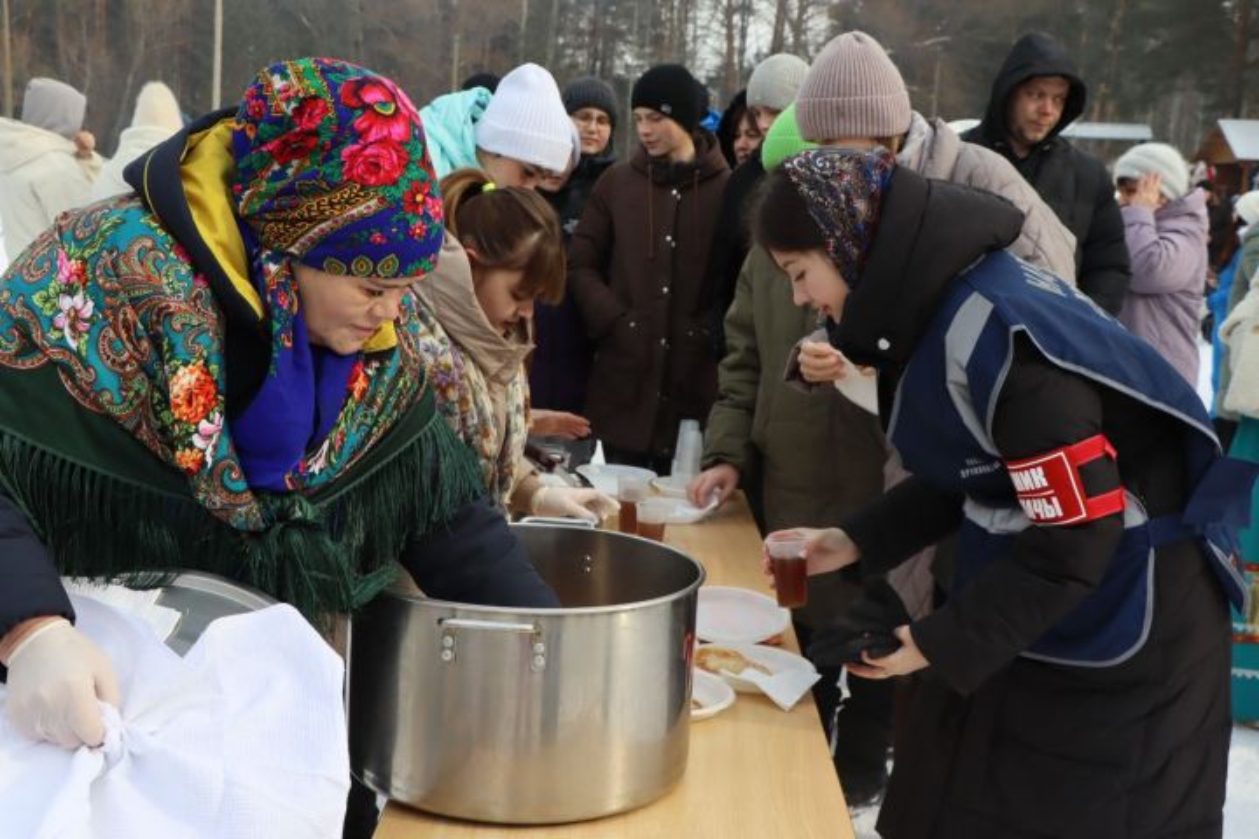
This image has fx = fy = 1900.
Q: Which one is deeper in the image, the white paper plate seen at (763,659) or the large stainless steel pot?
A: the white paper plate
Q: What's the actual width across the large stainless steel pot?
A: 0.39 m
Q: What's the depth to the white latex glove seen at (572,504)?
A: 2.80 m
